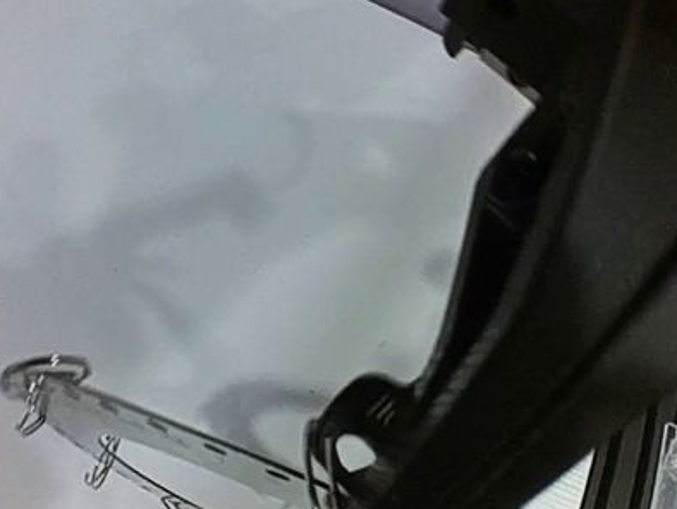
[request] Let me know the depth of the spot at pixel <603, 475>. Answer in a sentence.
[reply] Looking through the camera, the spot at pixel <603, 475> is about 378 millimetres away.
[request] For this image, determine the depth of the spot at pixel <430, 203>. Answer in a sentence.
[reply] Seen from the camera, the spot at pixel <430, 203> lies at a depth of 485 millimetres.
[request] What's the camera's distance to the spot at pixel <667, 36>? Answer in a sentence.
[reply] The spot at pixel <667, 36> lies at roughly 59 millimetres from the camera.
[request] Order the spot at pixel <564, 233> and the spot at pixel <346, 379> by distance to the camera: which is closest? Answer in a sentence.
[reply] Checking the spot at pixel <564, 233> against the spot at pixel <346, 379>, the one with less depth is the spot at pixel <564, 233>.
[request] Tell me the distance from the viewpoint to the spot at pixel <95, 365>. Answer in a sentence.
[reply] The z-distance from the camera to the spot at pixel <95, 365> is 340 millimetres.
